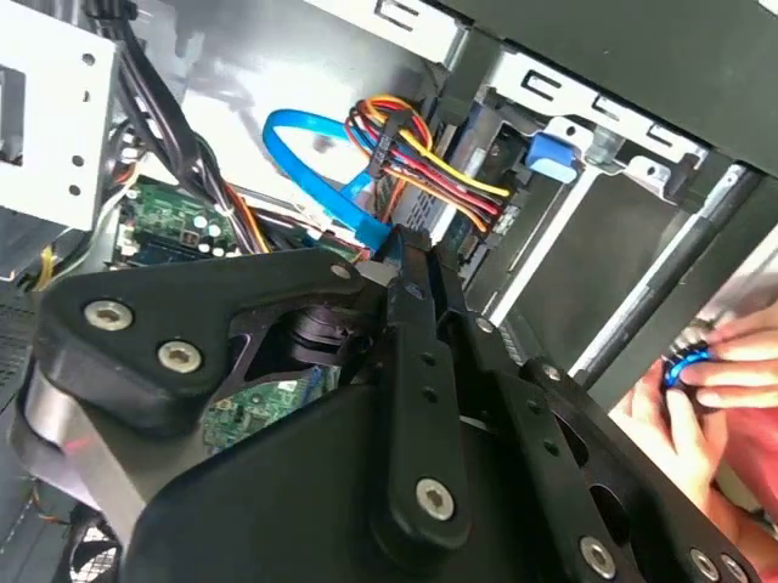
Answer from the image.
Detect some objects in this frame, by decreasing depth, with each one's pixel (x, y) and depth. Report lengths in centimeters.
green circuit board: [229, 422], 41.0 cm
green circuit board: [159, 224], 31.0 cm
black cable bundle: [156, 117], 17.5 cm
multicolored power cable: [412, 159], 16.9 cm

